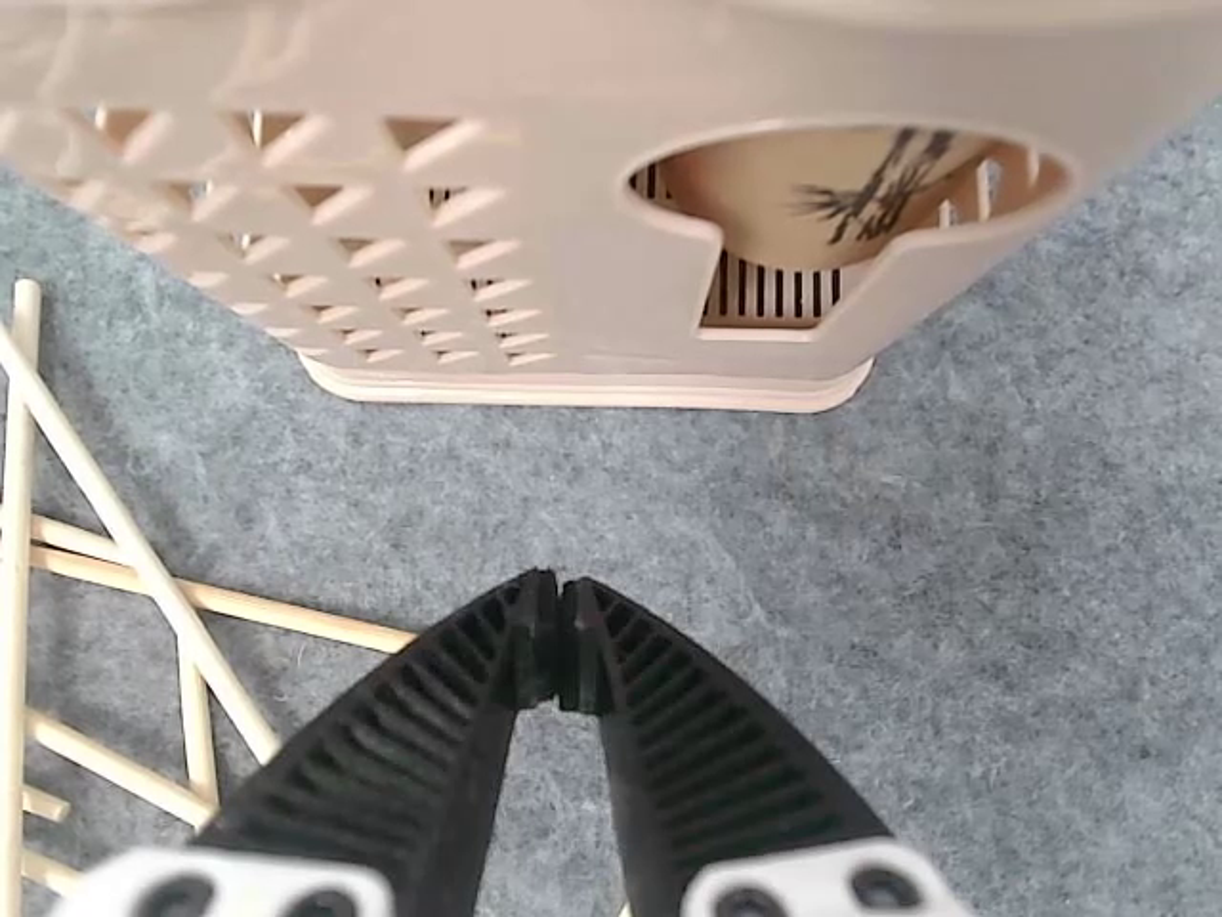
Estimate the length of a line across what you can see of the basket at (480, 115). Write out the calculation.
True size ≈ 12.3 cm
Opposite edges: (73, 206), (1066, 206)
Size in the image = 1066 − 73 = 993 px
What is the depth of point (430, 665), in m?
0.10
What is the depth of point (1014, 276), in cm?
21.8
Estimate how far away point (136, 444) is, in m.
0.21
